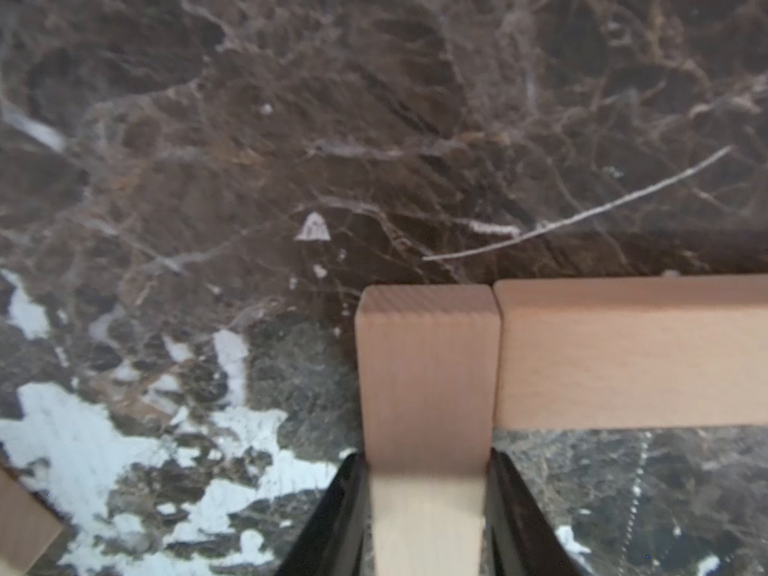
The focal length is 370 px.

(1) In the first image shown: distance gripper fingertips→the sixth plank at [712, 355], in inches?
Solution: 2.8
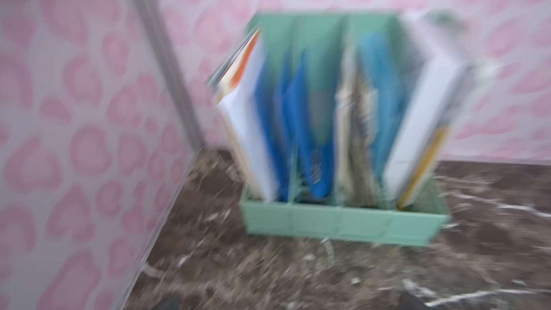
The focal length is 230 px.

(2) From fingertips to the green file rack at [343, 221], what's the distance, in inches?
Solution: 11.7
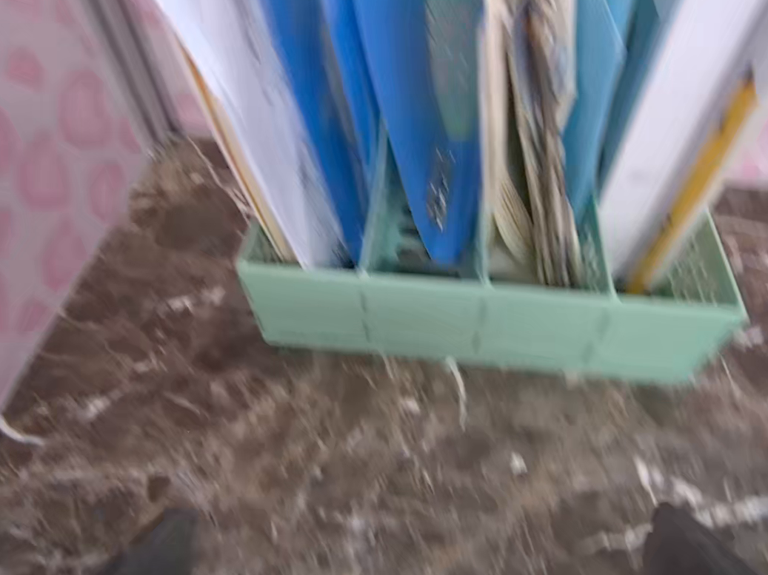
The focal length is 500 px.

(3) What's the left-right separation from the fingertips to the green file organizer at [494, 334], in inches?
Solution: 2.0 right
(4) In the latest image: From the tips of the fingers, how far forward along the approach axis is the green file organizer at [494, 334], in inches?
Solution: 8.9
